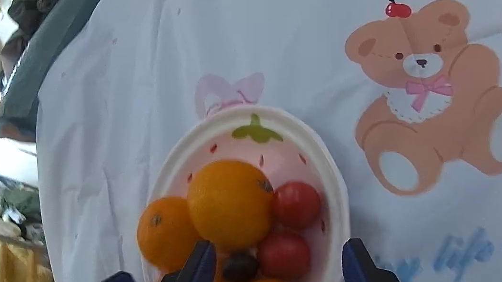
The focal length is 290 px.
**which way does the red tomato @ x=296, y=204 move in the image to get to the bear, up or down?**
up

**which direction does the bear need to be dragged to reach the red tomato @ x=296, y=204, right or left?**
left

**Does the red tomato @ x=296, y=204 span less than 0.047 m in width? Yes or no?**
yes

